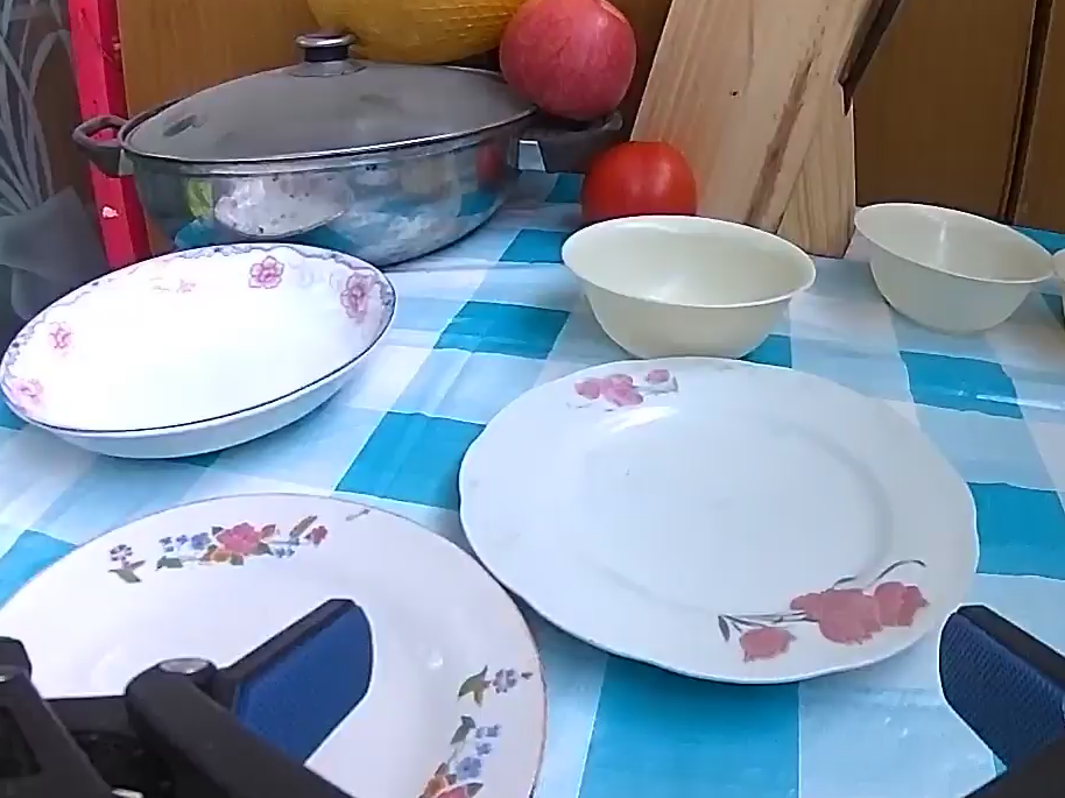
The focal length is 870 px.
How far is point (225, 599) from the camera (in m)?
0.24
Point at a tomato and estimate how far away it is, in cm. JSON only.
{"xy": [637, 176], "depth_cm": 49.4}
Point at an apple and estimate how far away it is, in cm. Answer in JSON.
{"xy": [566, 49], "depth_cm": 45.6}
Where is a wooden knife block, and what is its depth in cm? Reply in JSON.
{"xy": [774, 2], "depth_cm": 47.0}
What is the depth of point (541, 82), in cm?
46.8
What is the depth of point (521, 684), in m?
0.21
